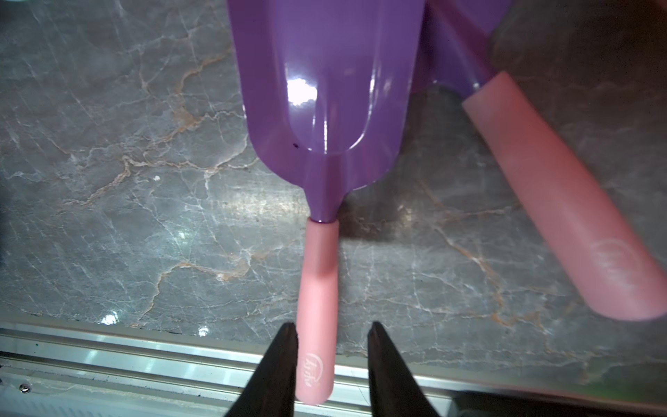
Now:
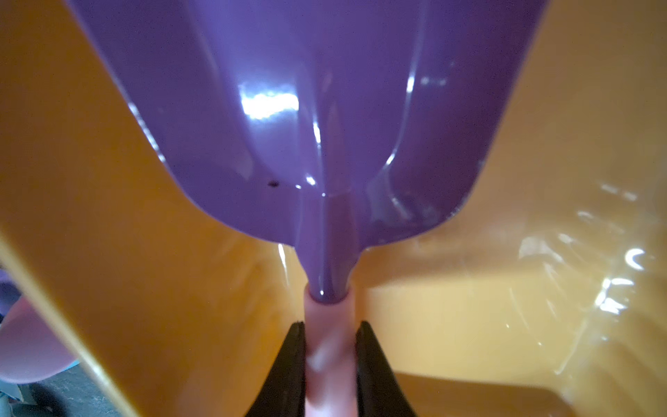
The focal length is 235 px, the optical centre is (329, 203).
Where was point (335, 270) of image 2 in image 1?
moved
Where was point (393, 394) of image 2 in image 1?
on the gripper
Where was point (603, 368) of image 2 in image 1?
out of view
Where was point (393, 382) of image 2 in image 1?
on the gripper
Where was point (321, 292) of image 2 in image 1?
moved
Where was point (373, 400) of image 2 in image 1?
on the gripper
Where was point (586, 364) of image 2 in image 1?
out of view
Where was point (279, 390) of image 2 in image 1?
on the gripper
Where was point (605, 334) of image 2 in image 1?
out of view
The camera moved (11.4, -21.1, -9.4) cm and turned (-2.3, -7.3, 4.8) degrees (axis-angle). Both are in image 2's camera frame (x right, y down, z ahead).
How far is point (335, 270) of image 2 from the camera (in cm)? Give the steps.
In image 1: it moved, so can't triangulate
Depth ≈ 7.3 cm
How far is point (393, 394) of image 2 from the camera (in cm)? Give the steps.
In image 1: it moves with the camera, so can't triangulate
Depth ≈ 6.1 cm
